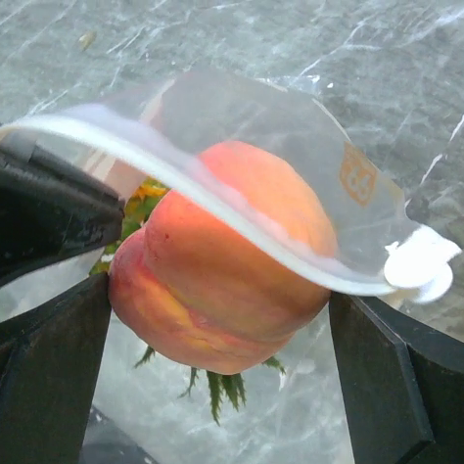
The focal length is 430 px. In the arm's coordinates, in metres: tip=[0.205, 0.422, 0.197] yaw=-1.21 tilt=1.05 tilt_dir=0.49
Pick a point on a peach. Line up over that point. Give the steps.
Peach: at (207, 298)
Spot straight below the gripper: (223, 286)
Offset right in the image ≈ 0.001 m
Offset up in the image ≈ -0.005 m
Image right, in the arm's axes = (cos(yaw), sin(yaw)) = (cos(-1.21), sin(-1.21)) = (0.353, -0.936)
Image up, in the arm's axes = (-sin(yaw), cos(yaw)) = (0.936, 0.353)
Move = offset right × image right + offset up × image up = 0.001 × (0.353, -0.936) + (-0.005) × (0.936, 0.353) = (-0.004, -0.003) m
Goal = tip + move = (0.205, 0.422) + (-0.004, -0.003) = (0.201, 0.419) m
Distance to move = √((-0.004)² + (-0.003)²) = 0.005 m
Already lined up (within 0.02 m)? 0.005 < 0.02, so yes
